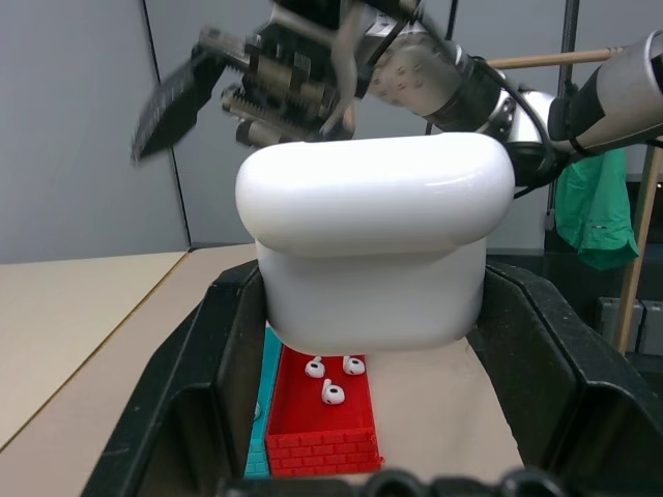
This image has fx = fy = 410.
Query: The spot at pixel column 275, row 162 — depth in millimetres?
Result: 76 millimetres
Query: distance from camera to the spot at pixel column 407, row 103 in millimetres?
Result: 312 millimetres
Query: Let me check the distance from the spot at pixel column 407, row 103 to the spot at pixel column 535, row 379. Measure in millimetres.
Result: 281 millimetres
Query: Between the spot at pixel column 361, row 191 and the spot at pixel column 383, row 51, which is nearer the lens?
Result: the spot at pixel column 361, row 191
Query: Does the spot at pixel column 490, row 318 fall at a range of less than 60 millimetres from the camera? True or false?
Result: false
Query: which is deeper the spot at pixel column 242, row 278 or the spot at pixel column 535, row 379
Result: the spot at pixel column 242, row 278
